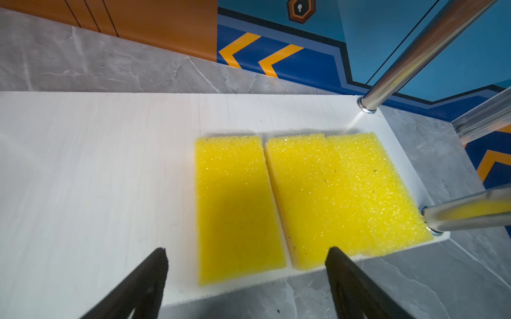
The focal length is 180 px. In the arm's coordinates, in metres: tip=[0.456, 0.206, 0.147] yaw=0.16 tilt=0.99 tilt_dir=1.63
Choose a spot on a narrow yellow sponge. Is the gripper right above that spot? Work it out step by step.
Narrow yellow sponge: at (238, 227)
Going straight down, the gripper lands at: (237, 258)
Error right in the image ≈ 0.000 m
Error up in the image ≈ 0.020 m
Image right, in the arm's axes = (cos(yaw), sin(yaw)) = (cos(0.16), sin(0.16)) = (0.987, 0.159)
Image up, in the arm's axes = (-sin(yaw), cos(yaw)) = (-0.159, 0.987)
Move = error right × image right + error up × image up = 0.000 × (0.987, 0.159) + 0.020 × (-0.159, 0.987) = (-0.003, 0.020) m
Goal = tip + move = (0.456, 0.206) + (-0.003, 0.020) = (0.453, 0.226) m
Distance to move = √((-0.003)² + 0.020²) = 0.02022 m
Lined up (within 0.02 m)? 0.02022 ≥ 0.02, so no
